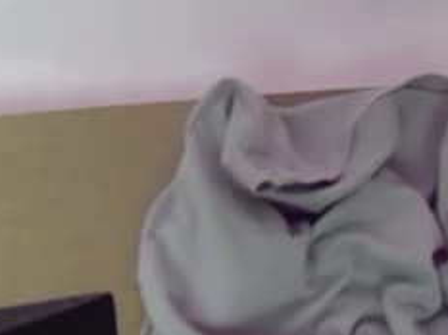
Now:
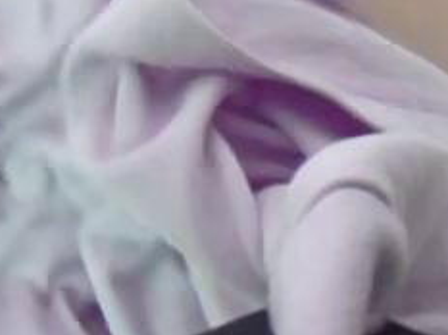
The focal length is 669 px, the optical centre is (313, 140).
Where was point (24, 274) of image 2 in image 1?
[332, 327]
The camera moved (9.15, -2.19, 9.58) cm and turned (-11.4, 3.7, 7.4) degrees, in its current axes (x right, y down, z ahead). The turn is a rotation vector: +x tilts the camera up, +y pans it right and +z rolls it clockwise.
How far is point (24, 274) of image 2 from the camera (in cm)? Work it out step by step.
Same point in image 1: (332, 327)
Lens distortion: too large to triangulate
Depth ≈ 20.8 cm
